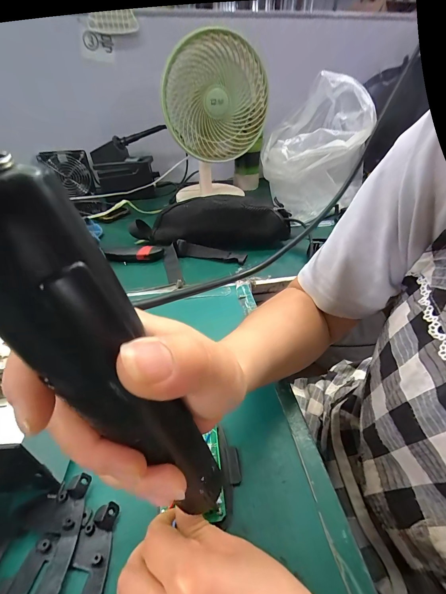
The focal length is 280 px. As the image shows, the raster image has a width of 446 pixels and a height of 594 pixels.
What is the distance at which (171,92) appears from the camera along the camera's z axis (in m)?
0.541

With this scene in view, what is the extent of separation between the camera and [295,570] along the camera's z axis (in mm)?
188

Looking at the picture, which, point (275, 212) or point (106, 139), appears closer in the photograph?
point (275, 212)

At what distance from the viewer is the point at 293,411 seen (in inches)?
11.01

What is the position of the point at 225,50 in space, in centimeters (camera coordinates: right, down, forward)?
(0.5, -48.5, 54.2)

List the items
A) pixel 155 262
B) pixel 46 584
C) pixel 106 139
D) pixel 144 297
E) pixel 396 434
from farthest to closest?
pixel 106 139
pixel 155 262
pixel 144 297
pixel 396 434
pixel 46 584

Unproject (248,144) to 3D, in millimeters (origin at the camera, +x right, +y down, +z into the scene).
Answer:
(59, -352, 635)

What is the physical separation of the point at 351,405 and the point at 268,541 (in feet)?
0.736

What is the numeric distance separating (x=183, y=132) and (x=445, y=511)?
742mm

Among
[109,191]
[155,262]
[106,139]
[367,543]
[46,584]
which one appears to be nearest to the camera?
[46,584]

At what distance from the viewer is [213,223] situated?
0.536 m

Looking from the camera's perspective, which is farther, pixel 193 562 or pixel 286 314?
pixel 286 314

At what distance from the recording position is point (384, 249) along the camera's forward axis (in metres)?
0.246

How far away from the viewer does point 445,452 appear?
0.199 metres

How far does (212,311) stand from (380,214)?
0.269 metres

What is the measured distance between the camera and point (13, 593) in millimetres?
180

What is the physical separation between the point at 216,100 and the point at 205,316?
1.504 feet

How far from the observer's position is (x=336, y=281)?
278mm

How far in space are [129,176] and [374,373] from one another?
757mm

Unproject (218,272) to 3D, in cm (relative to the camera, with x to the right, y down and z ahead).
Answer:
(-0.8, -4.5, 49.8)

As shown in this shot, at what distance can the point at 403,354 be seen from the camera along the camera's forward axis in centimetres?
23.9

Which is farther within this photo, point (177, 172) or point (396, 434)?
point (177, 172)

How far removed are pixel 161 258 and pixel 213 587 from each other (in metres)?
0.461
